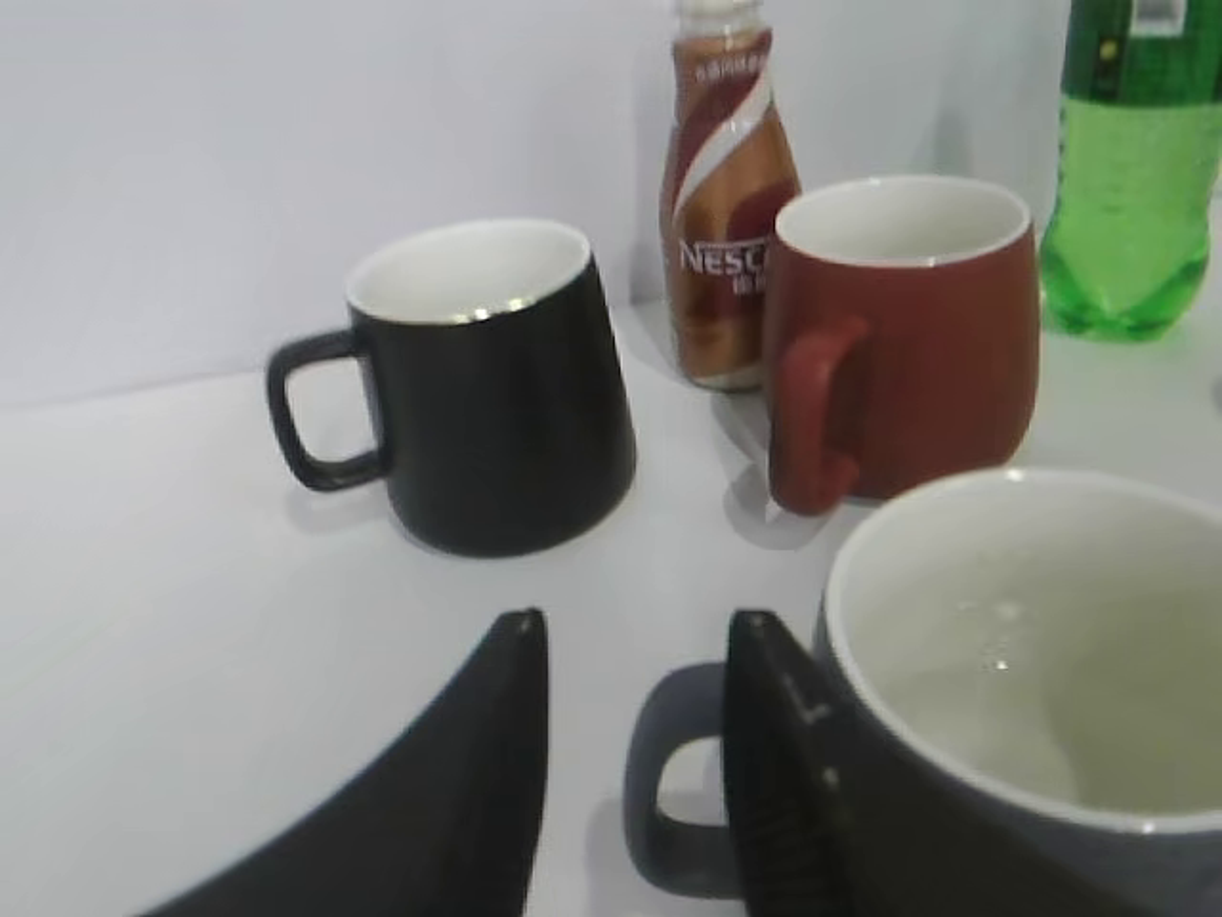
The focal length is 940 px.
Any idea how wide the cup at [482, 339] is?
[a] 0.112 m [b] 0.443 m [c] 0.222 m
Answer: a
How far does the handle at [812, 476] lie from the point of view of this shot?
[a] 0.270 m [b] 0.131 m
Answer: a
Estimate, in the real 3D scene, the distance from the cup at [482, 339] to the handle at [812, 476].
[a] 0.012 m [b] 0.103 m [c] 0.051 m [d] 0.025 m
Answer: b
